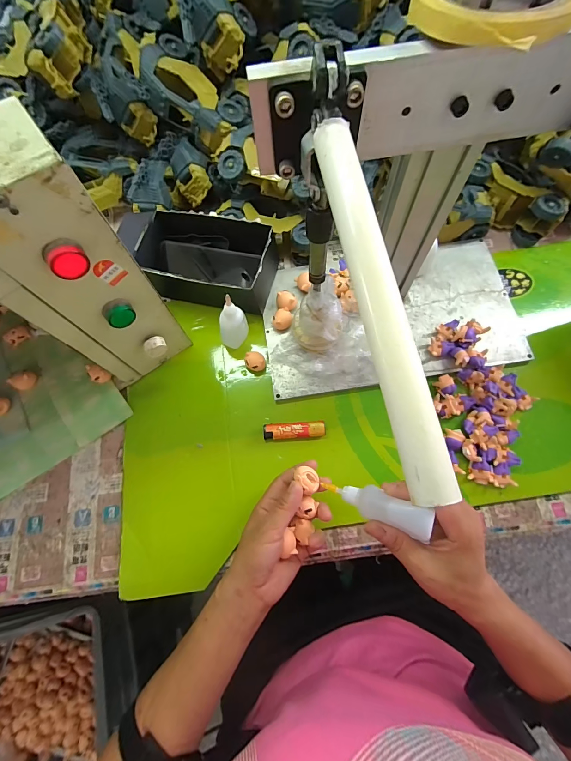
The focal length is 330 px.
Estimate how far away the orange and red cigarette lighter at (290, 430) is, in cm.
43.3
